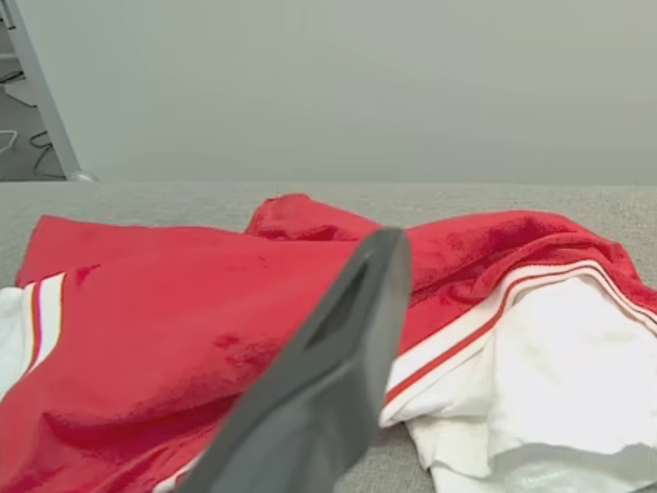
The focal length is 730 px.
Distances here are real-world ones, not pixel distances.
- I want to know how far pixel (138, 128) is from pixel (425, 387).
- Best guess: 686 millimeters.
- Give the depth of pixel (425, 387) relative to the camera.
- Estimated at 292 millimeters.
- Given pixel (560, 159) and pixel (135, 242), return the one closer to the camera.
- Pixel (135, 242), I think.
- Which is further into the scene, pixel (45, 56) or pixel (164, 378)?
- Pixel (45, 56) is further away.
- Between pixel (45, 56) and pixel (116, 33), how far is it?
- Somewhere around 111 millimeters.
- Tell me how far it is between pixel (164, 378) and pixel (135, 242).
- It's about 150 millimeters.
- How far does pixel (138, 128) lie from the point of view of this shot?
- Approximately 903 millimeters.
